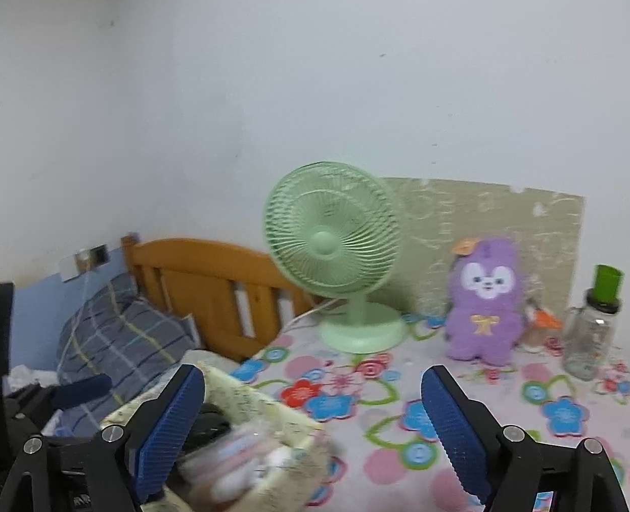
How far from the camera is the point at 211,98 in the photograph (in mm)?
768

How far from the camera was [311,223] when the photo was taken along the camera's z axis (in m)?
0.441

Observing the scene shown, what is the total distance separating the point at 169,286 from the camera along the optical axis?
3.560 ft

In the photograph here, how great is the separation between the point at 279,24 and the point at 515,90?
0.542 metres

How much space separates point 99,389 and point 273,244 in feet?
1.160

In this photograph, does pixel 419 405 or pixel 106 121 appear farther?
pixel 106 121

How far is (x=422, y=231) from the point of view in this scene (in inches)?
23.41

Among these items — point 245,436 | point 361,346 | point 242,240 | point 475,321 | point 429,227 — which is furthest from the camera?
point 242,240

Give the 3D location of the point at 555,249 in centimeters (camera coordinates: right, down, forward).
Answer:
(45.0, -2.3, 45.6)

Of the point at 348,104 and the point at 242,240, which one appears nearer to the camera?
the point at 348,104

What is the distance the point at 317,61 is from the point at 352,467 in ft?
2.409

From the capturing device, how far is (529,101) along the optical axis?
1.342 feet

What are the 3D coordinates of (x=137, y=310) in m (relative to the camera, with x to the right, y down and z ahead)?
(-0.655, 0.187, 1.005)

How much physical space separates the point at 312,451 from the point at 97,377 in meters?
0.196

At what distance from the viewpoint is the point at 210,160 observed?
0.833m

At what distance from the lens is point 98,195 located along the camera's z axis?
1.094m

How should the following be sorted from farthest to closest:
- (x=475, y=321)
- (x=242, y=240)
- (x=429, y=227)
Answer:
1. (x=242, y=240)
2. (x=429, y=227)
3. (x=475, y=321)

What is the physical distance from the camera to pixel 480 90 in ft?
1.482

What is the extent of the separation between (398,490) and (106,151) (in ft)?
4.841

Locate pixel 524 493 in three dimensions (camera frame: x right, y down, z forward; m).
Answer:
(0.050, 0.054, 0.044)

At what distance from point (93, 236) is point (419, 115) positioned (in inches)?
51.00

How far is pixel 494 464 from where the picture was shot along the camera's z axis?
0.059m

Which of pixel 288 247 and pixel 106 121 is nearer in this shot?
pixel 288 247
